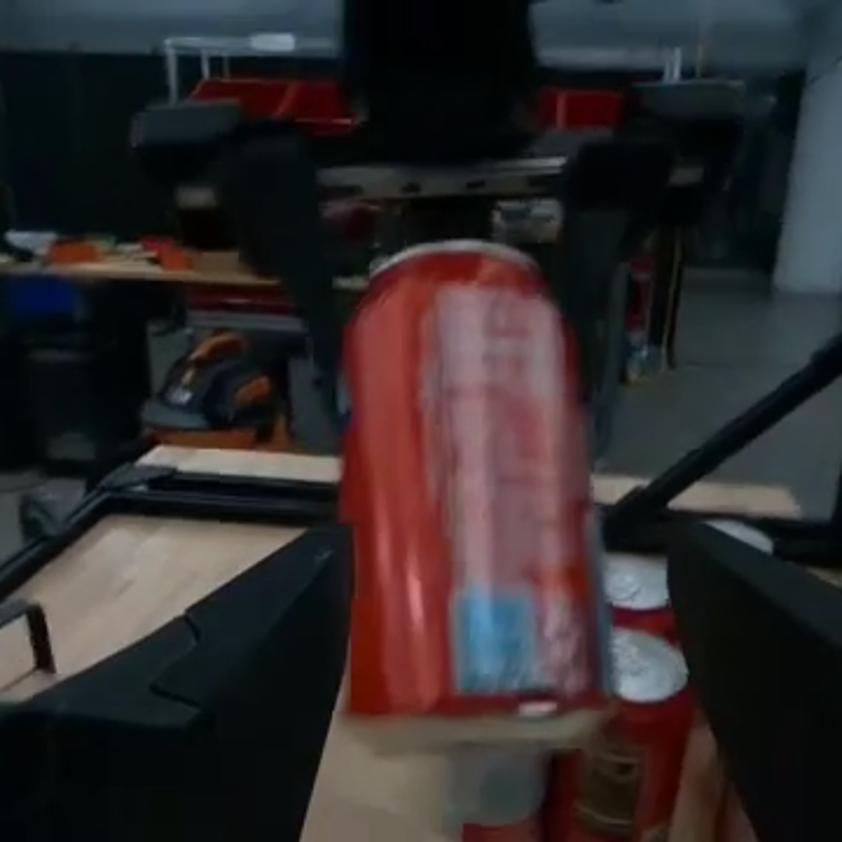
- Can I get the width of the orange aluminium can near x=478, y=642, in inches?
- 2.4 inches
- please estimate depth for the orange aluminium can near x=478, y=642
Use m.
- 0.164 metres
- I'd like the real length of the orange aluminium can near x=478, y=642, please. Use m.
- 0.117 metres
